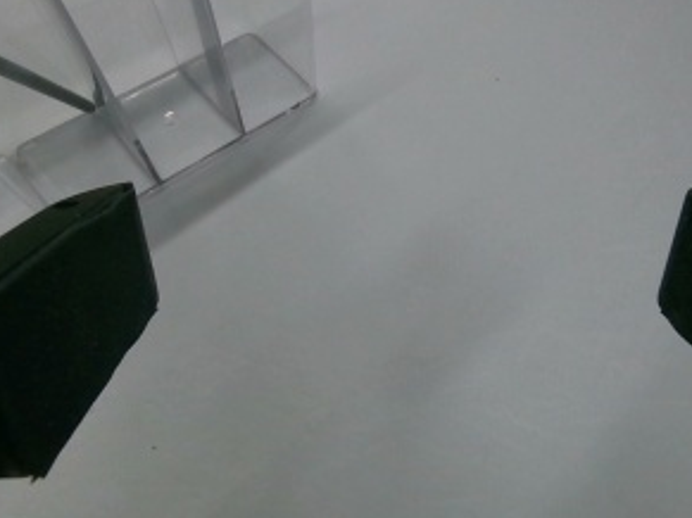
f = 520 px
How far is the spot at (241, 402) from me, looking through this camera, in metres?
0.177 metres
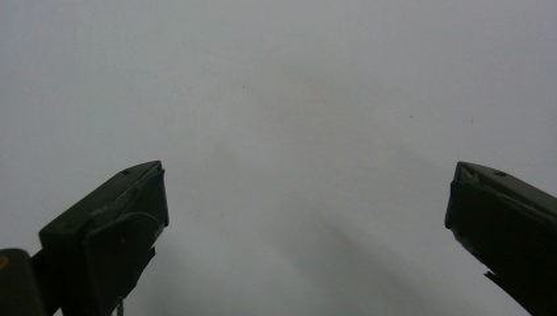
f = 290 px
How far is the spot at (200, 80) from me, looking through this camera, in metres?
0.188 metres
